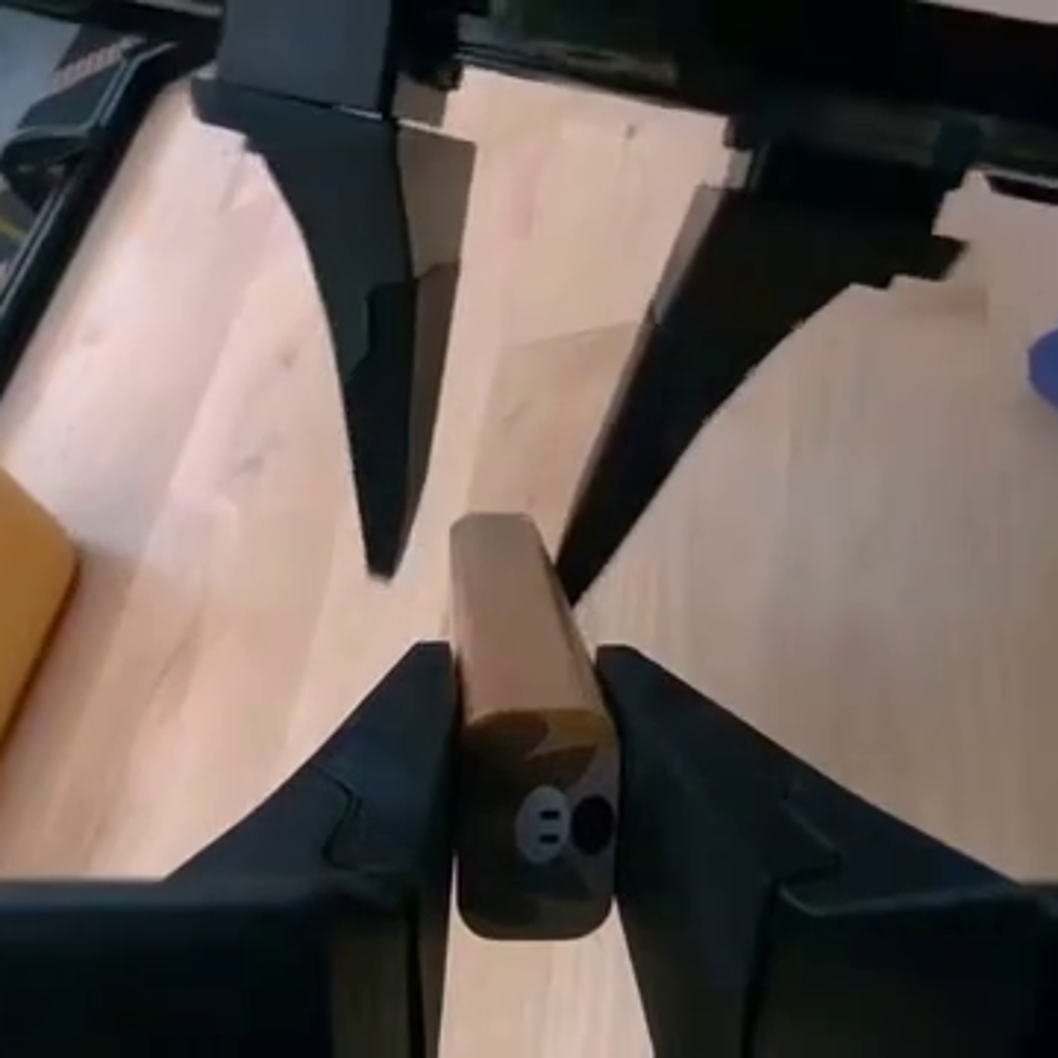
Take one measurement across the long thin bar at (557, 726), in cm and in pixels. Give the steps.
Actual span ≈ 1.4 cm
Opposite edges: (461, 728), (611, 725)
Span in pixels = sqrt((611 - 461)^2 + (728 - 725)^2) = 150 px
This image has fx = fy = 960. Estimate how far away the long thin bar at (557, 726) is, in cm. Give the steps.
Distance from the camera = focal length * actual span / span in pixels = 960 * 1.4 / 150 = 9.0 cm
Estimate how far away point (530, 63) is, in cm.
12.8
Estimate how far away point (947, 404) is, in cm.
23.0
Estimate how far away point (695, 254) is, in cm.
12.1
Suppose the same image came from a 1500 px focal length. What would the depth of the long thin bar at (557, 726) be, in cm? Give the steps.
Distance from the camera = focal length * actual span / span in pixels = 1500 * 1.4 / 150 = 14.0 cm
